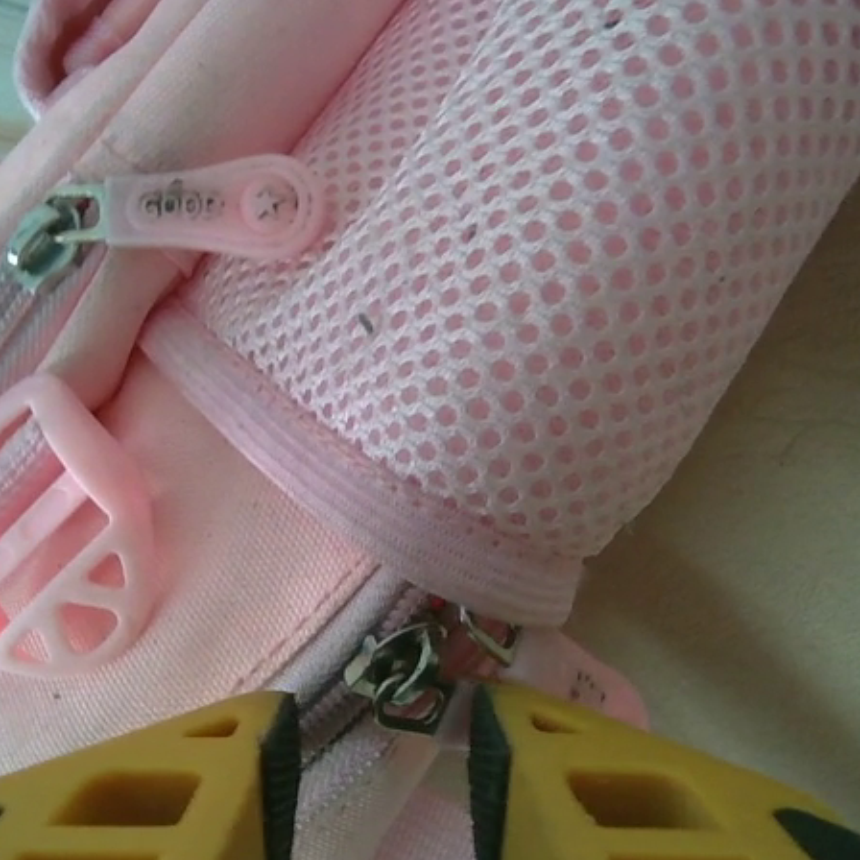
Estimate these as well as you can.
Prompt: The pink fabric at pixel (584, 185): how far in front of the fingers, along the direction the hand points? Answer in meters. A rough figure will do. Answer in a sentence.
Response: Along the gripper's pointing direction, the pink fabric at pixel (584, 185) lies ahead of the fingertips by 0.02m.

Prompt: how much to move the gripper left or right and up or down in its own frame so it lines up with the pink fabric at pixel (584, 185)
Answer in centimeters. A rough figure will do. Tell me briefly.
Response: Go 2cm right and 6cm up.

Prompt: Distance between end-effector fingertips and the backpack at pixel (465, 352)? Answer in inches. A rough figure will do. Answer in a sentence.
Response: Right now, the backpack at pixel (465, 352) is 2in from the gripper tips.

